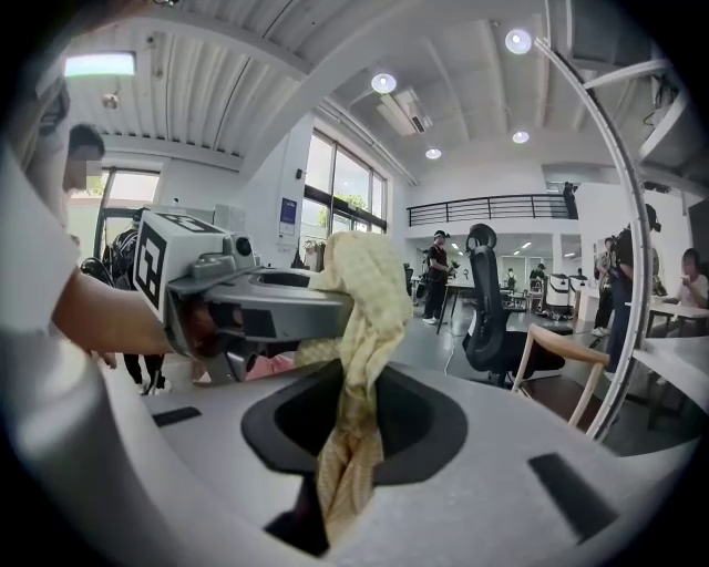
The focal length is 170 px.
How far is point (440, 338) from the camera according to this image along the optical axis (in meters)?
2.181

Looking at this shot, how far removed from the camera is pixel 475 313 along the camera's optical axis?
2.954 feet

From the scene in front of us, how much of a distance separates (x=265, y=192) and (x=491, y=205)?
262.89 inches

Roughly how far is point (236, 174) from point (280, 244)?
144.5cm

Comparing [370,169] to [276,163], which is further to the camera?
[370,169]

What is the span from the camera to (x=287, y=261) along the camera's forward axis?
3023mm

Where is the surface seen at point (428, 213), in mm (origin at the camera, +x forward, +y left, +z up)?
(6097, -2862, 2596)

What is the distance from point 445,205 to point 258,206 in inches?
242.46

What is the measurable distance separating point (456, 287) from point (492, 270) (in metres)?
1.659

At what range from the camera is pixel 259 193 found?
249.1 cm

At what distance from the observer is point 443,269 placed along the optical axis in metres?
2.797

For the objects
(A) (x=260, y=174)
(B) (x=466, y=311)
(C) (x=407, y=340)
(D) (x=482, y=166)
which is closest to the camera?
(C) (x=407, y=340)

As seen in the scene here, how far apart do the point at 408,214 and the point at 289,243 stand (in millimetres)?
5366

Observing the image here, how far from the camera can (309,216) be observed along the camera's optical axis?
3.680 m

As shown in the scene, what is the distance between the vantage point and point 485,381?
2.958ft

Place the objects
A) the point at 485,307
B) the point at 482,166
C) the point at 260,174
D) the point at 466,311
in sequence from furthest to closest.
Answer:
the point at 482,166
the point at 466,311
the point at 260,174
the point at 485,307

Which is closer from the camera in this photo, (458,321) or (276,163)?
(276,163)

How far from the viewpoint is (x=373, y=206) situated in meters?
5.586

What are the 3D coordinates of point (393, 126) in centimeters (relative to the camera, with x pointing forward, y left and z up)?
(392.9, -113.1, 456.6)

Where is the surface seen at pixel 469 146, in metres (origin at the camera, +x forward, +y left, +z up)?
(4.583, -4.262, 4.975)

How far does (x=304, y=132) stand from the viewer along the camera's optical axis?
9.508ft

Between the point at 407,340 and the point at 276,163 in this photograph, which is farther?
the point at 276,163

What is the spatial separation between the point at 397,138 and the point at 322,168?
3113 mm
